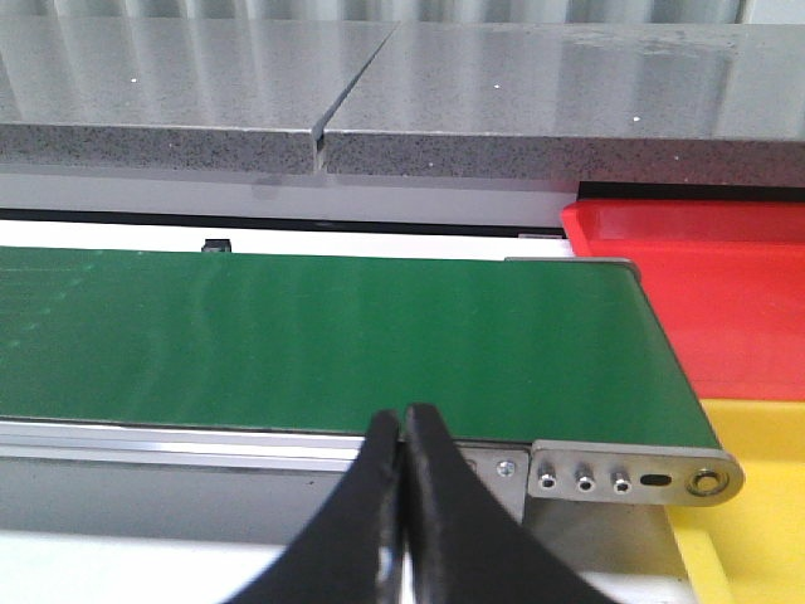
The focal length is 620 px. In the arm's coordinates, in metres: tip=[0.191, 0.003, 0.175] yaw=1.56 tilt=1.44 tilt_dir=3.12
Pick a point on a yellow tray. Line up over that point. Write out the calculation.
Yellow tray: pixel (742, 546)
Going straight down, the gripper lands: below the picture
Gap right in the picture ≈ 0.155 m
Gap up in the picture ≈ 0.107 m
Picture right, in the arm's axes = (cos(yaw), sin(yaw)) = (cos(1.56), sin(1.56)) = (0.011, 1.000)
Picture up, in the arm's axes = (-sin(yaw), cos(yaw)) = (-1.000, 0.011)
Move = gap right × picture right + gap up × picture up = 0.155 × (0.011, 1.000) + 0.107 × (-1.000, 0.011) = (-0.105, 0.156) m
New position = tip + move = (0.191, 0.003) + (-0.105, 0.156) = (0.086, 0.159) m
Length of the move = √((-0.105)² + 0.156²) = 0.188 m
Lined up before moving (within 0.02 m)? 0.188 ≥ 0.02, so no
